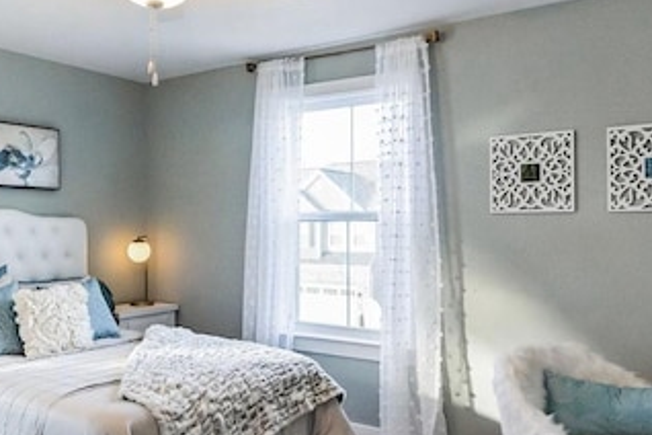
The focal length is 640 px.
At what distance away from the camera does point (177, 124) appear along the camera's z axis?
4850 mm

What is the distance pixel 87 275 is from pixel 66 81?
54.6 inches

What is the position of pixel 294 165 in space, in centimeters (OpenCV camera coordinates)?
(-22, -34, 423)

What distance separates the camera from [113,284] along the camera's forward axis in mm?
4711

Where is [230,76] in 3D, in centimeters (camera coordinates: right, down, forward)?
(-70, -101, 459)

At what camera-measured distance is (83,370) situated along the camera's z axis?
9.18 feet

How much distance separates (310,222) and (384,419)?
1.35m

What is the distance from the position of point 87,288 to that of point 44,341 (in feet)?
1.94

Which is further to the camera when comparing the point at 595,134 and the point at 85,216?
the point at 85,216

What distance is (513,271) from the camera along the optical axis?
11.7 ft

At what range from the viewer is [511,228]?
3.58 m

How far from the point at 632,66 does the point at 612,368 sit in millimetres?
1439

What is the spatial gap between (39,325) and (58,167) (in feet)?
4.70

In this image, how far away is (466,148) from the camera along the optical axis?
3716 mm

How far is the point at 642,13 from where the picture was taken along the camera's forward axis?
323 centimetres

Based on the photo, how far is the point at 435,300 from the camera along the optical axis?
12.1 feet

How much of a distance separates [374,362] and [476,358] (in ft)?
2.19

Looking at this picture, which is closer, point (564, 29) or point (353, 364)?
point (564, 29)

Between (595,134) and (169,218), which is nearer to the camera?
(595,134)

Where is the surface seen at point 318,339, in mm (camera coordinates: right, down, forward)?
(-57, 806, 4213)

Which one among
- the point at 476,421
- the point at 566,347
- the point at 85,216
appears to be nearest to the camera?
the point at 566,347

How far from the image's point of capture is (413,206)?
374 cm

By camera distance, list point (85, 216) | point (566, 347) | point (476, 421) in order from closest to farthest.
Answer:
point (566, 347), point (476, 421), point (85, 216)
